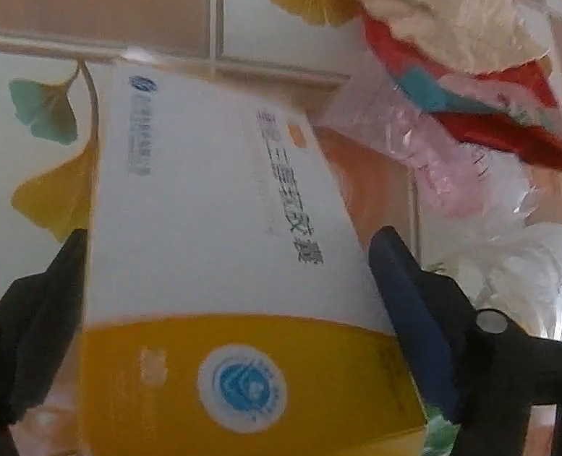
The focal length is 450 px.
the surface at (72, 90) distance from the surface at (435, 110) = 0.135 m
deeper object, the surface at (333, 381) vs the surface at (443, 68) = the surface at (443, 68)
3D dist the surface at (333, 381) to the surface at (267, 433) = 0.018 m
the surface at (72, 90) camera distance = 0.142 m
